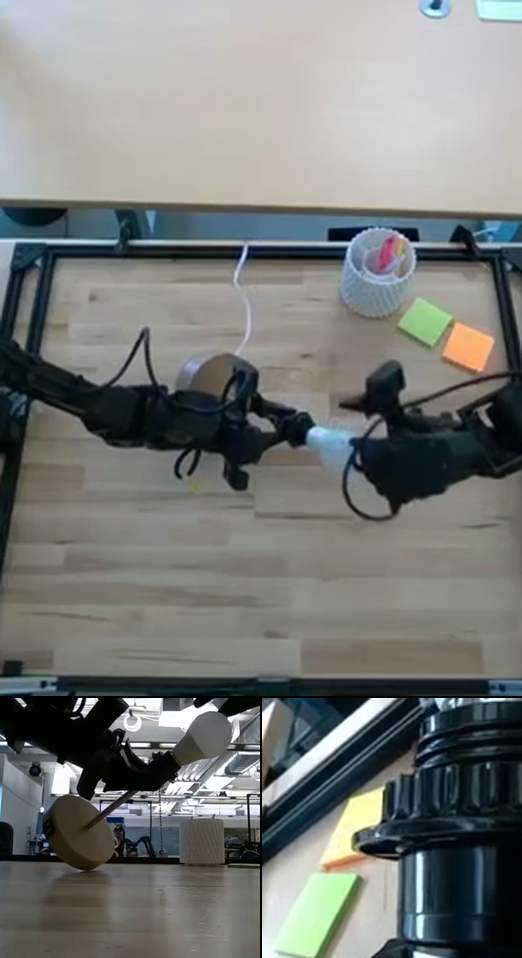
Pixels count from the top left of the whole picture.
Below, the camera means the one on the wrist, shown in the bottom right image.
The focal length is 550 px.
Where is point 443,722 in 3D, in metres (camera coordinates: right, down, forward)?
(0.009, -0.018, 0.093)

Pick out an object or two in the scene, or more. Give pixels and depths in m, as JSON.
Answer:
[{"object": "black socket", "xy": [511, 925], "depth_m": 0.080}]

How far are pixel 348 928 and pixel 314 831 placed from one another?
178mm

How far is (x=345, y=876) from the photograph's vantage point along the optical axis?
463mm

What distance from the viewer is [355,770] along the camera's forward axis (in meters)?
0.553

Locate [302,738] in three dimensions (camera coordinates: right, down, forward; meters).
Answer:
(-0.417, -0.424, 2.736)

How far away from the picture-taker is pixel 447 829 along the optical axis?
0.082 m

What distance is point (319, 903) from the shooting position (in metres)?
0.468

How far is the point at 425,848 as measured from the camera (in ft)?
0.293

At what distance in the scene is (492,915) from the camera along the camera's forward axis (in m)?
0.081

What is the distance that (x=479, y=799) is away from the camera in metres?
0.082

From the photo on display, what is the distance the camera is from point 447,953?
84mm
